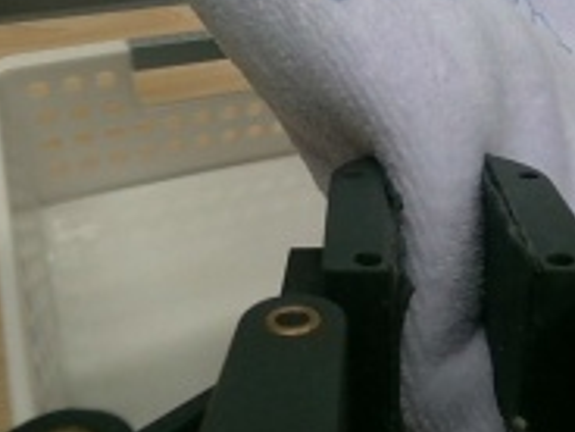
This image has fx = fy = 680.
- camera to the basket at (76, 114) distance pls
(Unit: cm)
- It's about 34.2 cm away.
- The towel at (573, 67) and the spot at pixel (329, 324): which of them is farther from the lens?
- That would be the towel at (573, 67).
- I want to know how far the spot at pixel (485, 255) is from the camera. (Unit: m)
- Roughly 0.094 m from the viewpoint.
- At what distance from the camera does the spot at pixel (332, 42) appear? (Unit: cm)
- That's 9.4 cm.
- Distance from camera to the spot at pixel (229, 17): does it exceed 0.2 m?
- no
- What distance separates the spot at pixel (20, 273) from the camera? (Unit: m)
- It's 0.251 m away.
